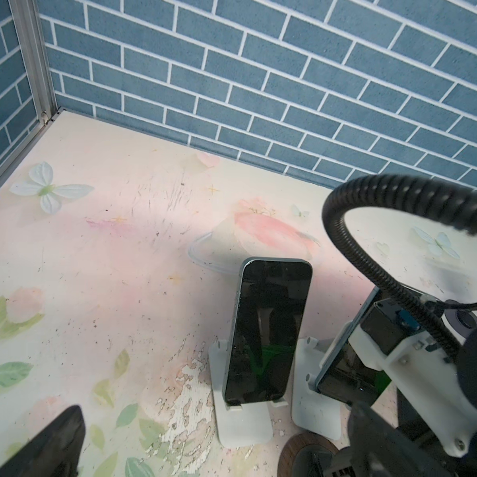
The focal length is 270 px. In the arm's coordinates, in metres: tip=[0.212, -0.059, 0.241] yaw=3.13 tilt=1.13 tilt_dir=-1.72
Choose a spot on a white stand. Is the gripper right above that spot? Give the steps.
White stand: at (243, 423)
Going straight down, the gripper lands at: (147, 456)
Error right in the image: about 0.106 m
Error up in the image: about 0.029 m
Image right, in the arm's axes = (cos(yaw), sin(yaw)) = (cos(3.13), sin(3.13)) = (-1.000, 0.012)
Image up, in the arm's axes = (-sin(yaw), cos(yaw)) = (-0.012, -1.000)
Move = error right * image right + error up * image up = 0.106 * (-1.000, 0.012) + 0.029 * (-0.012, -1.000) = (-0.106, -0.028) m
New position = tip + move = (0.212, -0.059) + (-0.106, -0.028) = (0.106, -0.087) m
Distance to move = sqrt((-0.106)^2 + (-0.028)^2) = 0.110 m
Lined up (within 0.02 m)? 0.110 >= 0.02, so no
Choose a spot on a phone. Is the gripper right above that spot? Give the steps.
Phone: at (273, 292)
Going straight down, the gripper lands at: (147, 456)
Error right in the image: about 0.086 m
Error up in the image: about 0.109 m
Image right, in the arm's axes = (cos(yaw), sin(yaw)) = (cos(3.13), sin(3.13)) = (-1.000, 0.012)
Image up, in the arm's axes = (-sin(yaw), cos(yaw)) = (-0.012, -1.000)
Move = error right * image right + error up * image up = 0.086 * (-1.000, 0.012) + 0.109 * (-0.012, -1.000) = (-0.087, -0.108) m
New position = tip + move = (0.212, -0.059) + (-0.087, -0.108) = (0.125, -0.167) m
Distance to move = sqrt((-0.087)^2 + (-0.108)^2) = 0.139 m
Lined up (within 0.02 m)? 0.139 >= 0.02, so no
